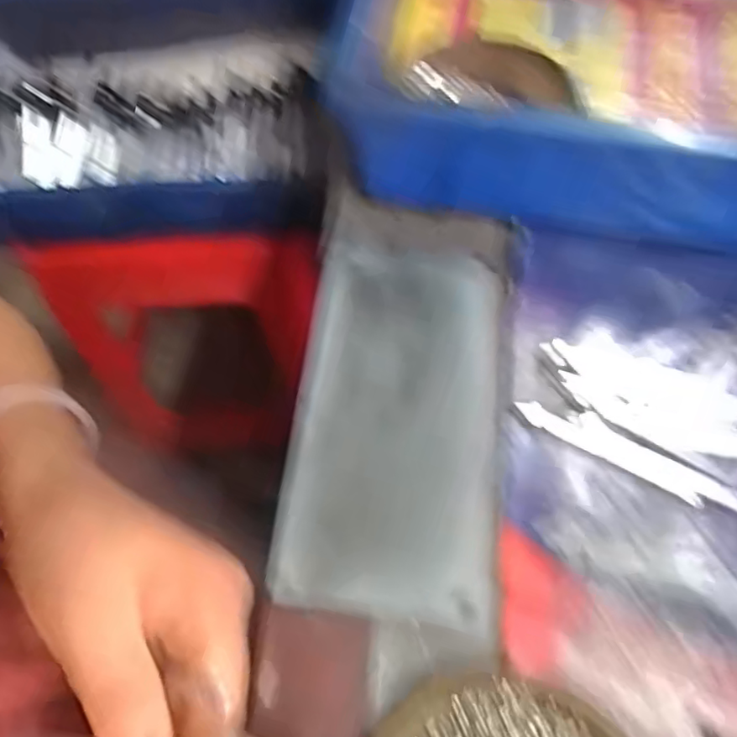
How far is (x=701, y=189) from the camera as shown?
12.01 inches

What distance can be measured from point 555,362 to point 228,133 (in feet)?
1.299

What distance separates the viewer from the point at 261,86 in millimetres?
567

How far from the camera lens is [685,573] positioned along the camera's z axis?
248 millimetres

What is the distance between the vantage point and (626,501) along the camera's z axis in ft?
0.875

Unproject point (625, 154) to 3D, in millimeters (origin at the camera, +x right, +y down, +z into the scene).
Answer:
(132, -105, 302)

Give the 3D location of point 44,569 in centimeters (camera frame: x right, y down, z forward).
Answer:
(-10.5, 6.7, 18.3)

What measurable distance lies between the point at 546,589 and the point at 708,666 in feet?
0.253

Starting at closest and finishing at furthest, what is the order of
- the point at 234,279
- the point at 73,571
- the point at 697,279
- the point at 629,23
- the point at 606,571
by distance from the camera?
1. the point at 73,571
2. the point at 606,571
3. the point at 697,279
4. the point at 629,23
5. the point at 234,279

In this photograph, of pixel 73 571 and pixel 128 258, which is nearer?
pixel 73 571

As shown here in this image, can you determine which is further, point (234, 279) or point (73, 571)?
point (234, 279)

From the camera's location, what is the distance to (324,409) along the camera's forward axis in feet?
0.927

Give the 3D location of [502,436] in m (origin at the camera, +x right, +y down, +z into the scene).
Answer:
(0.069, 0.037, 0.284)

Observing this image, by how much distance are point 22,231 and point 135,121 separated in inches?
5.65

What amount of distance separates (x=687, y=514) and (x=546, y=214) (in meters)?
0.197

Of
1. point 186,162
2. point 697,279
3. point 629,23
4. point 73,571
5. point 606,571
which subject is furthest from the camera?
point 186,162

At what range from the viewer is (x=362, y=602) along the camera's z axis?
0.241 meters

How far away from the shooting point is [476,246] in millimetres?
344

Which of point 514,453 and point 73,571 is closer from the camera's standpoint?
point 73,571

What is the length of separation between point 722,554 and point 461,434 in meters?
0.137

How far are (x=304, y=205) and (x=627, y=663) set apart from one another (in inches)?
17.69

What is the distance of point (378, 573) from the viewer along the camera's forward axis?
0.245 m

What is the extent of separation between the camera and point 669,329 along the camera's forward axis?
0.319 meters
